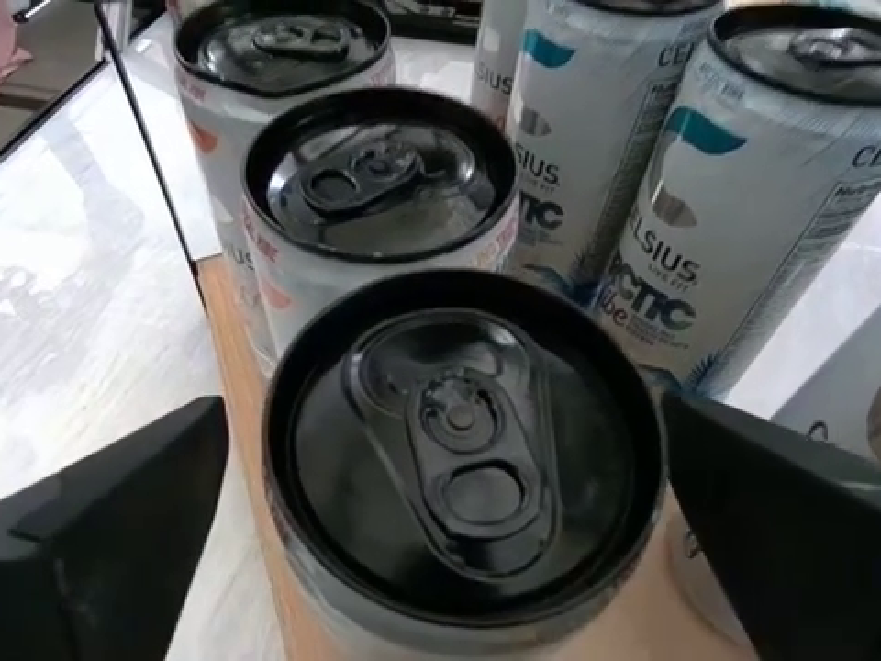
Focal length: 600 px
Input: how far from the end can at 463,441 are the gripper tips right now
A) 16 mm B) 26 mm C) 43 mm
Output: B)
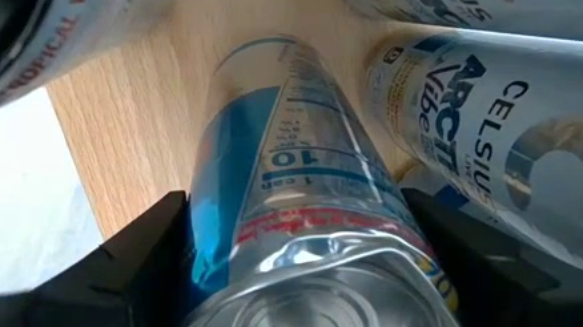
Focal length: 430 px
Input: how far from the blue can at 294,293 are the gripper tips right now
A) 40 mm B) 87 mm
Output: A)
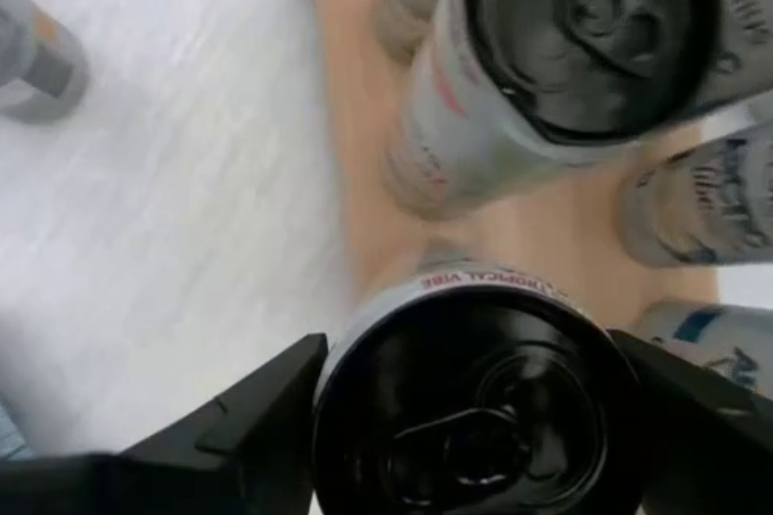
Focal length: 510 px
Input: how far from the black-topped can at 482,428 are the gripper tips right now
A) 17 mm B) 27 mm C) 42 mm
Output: B)
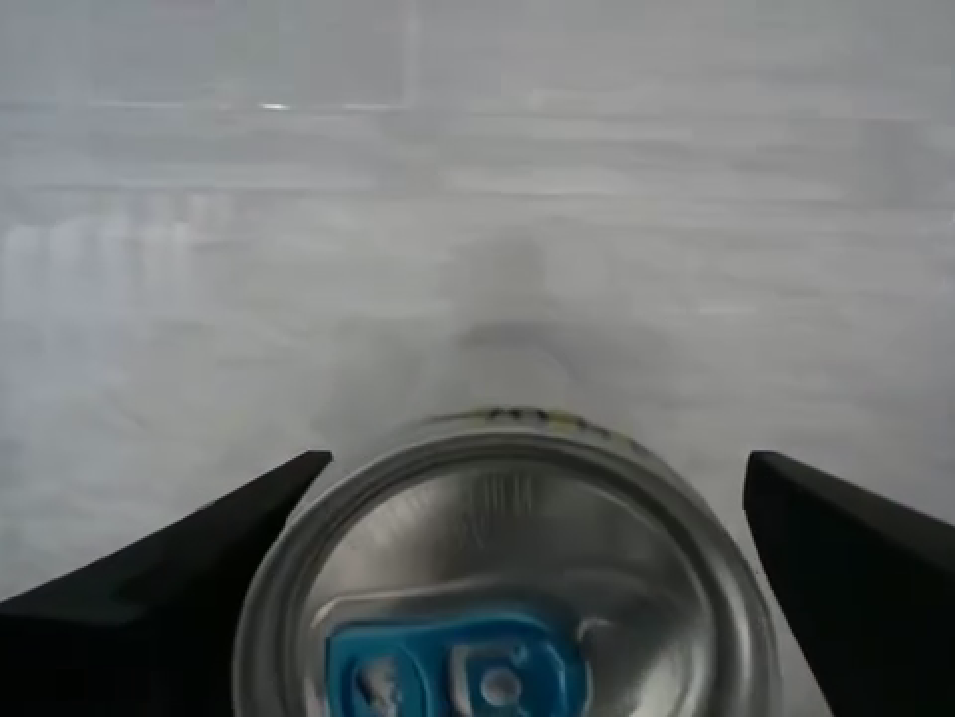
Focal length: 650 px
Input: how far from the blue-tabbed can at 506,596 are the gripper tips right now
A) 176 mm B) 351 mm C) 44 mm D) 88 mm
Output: C)
